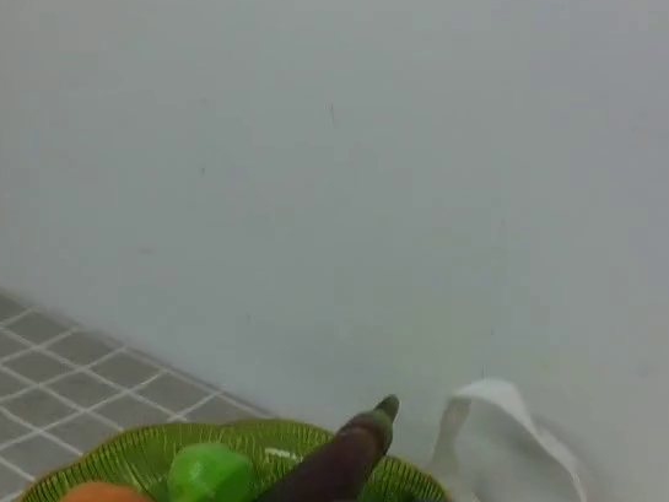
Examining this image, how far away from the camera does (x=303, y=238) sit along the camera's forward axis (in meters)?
0.724

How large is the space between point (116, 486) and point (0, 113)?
37.6cm

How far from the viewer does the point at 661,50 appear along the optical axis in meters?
0.556

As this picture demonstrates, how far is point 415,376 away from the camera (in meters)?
0.707

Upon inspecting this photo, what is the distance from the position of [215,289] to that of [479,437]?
0.720 ft

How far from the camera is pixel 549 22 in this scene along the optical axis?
1.923 ft

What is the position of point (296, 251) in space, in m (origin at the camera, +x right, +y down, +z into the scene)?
(-0.025, 0.000, 0.732)

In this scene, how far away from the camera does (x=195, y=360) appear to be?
0.817 m

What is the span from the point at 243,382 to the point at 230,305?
0.194 feet

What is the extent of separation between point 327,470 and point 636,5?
1.027 feet

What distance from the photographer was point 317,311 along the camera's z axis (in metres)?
0.737

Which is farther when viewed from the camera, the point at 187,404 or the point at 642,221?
the point at 187,404

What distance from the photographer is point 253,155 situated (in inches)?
28.66

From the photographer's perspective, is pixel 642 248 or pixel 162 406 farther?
pixel 162 406

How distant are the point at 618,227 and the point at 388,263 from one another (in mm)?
154

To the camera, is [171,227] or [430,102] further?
[171,227]

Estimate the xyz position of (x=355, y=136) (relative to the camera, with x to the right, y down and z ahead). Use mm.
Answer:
(13, -69, 677)

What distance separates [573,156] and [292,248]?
0.211 m

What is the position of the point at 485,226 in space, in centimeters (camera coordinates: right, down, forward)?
(8.8, -1.4, 64.4)

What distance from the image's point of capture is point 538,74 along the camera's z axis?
0.598 metres

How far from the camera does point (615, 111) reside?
57.9 centimetres
